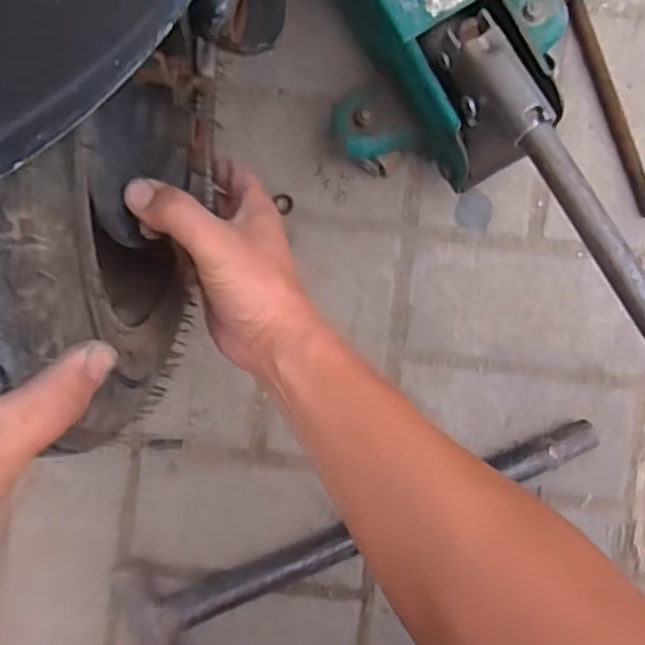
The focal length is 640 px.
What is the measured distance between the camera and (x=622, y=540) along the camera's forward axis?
50.9 cm

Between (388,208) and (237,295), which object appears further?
(388,208)

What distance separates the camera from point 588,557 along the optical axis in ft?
0.893

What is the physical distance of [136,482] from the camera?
51.5 cm

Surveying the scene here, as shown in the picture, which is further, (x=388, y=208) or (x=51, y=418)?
(x=388, y=208)

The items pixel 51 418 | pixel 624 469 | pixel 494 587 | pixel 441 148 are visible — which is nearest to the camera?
pixel 51 418

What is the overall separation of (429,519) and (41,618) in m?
0.377

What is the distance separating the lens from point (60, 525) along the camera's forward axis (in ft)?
1.668

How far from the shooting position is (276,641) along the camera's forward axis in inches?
19.75

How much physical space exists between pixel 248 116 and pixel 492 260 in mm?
231

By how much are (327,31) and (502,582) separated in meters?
0.458

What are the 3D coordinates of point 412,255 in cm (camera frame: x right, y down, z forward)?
(7.3, -5.4, 52.9)

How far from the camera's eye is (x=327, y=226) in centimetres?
53.1

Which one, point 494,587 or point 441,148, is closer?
point 494,587

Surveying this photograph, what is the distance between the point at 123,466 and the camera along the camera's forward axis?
1.690 ft

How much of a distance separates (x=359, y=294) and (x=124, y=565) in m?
0.286

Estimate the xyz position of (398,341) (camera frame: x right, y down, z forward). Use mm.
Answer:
(62, 16, 526)

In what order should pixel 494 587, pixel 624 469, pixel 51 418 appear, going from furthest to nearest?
pixel 624 469
pixel 494 587
pixel 51 418

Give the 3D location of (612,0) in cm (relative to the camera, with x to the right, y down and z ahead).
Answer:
(23.5, -26.1, 54.6)

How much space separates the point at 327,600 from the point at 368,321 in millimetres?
227

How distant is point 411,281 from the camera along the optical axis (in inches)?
20.79

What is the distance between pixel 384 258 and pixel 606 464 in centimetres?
24.4

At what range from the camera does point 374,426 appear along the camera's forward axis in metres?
0.313
